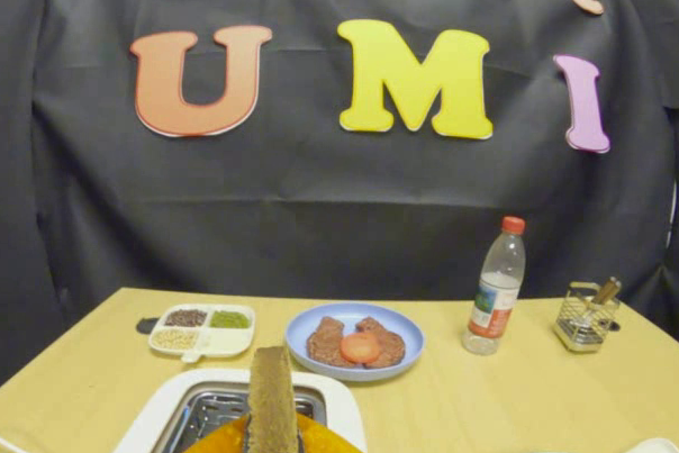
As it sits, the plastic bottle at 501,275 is 8.9 inches tall.
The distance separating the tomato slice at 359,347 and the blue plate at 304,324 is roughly 4.5 inches.
